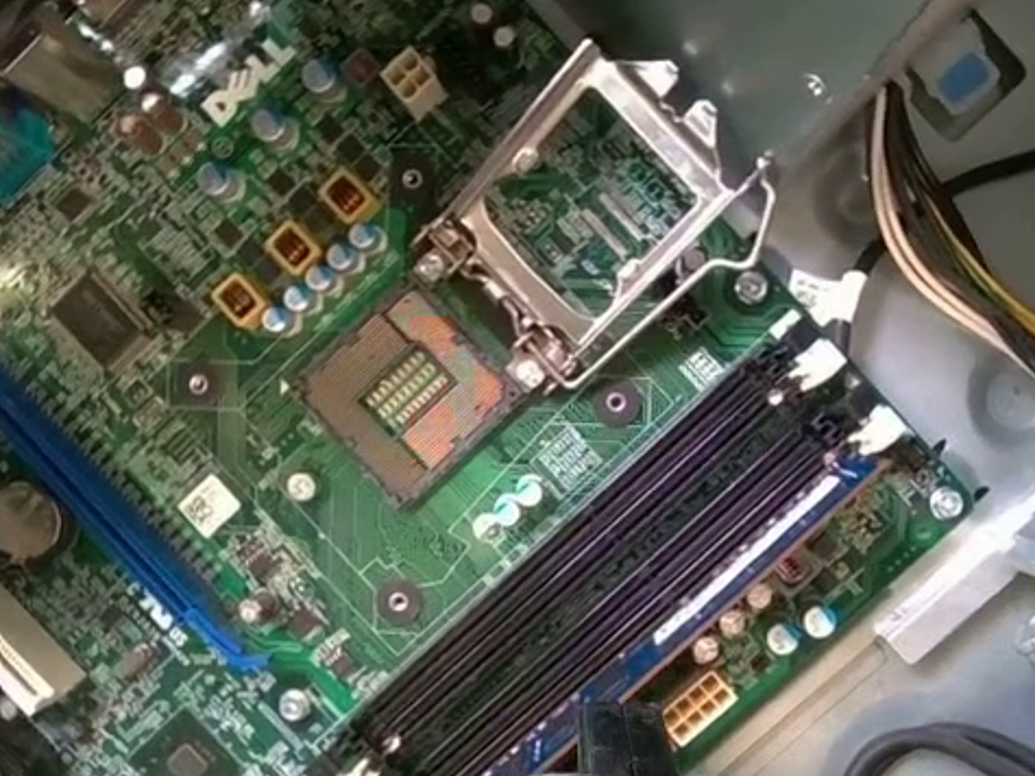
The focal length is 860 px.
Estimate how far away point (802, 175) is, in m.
0.221
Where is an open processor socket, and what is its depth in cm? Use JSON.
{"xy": [410, 391], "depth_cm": 21.7}
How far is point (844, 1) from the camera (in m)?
0.120
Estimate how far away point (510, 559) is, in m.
0.220
